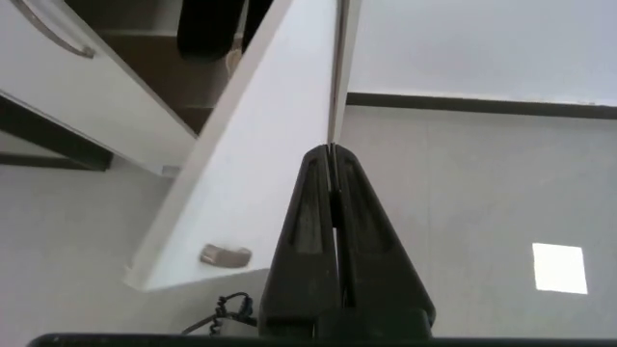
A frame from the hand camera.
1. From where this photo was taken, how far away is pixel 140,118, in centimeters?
60.4 centimeters
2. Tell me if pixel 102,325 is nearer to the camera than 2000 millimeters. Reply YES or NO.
YES
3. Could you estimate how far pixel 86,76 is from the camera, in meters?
0.471 meters
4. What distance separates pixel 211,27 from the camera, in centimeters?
43.1 centimeters
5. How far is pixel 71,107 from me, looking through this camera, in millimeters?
589 millimeters
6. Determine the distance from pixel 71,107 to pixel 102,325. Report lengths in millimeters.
811 millimeters
